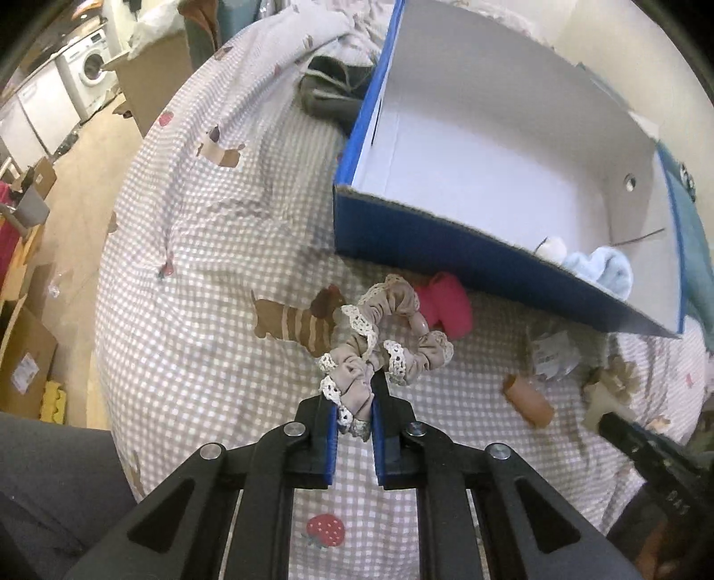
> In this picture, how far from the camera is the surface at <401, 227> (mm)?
Estimated at 138 millimeters.
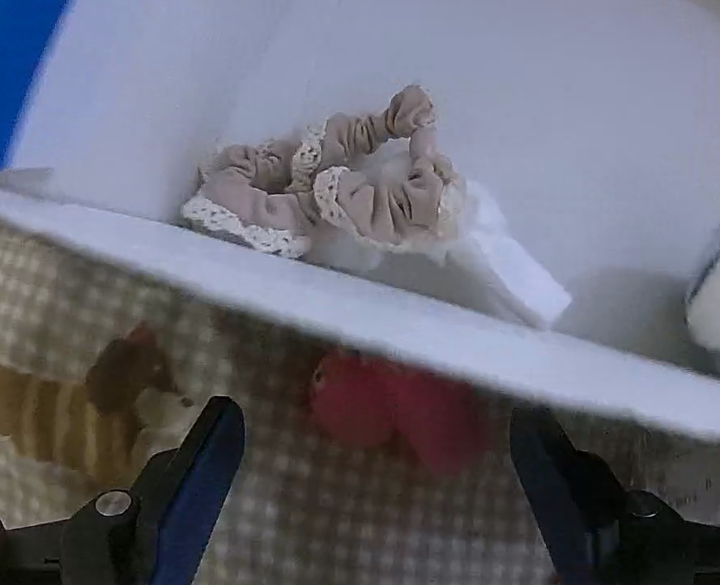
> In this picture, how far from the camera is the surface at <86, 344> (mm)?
Estimated at 125 millimeters.
